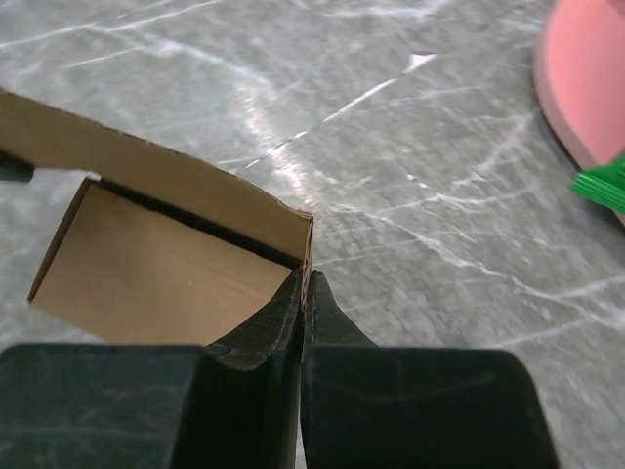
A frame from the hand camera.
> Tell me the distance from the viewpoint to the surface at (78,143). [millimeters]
134 millimeters
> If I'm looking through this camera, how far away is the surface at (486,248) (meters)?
0.267 meters
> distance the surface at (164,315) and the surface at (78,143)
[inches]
2.8 inches
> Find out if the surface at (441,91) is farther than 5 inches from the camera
yes
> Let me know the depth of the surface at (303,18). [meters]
0.292 meters
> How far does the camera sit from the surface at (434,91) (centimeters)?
28.3 centimeters
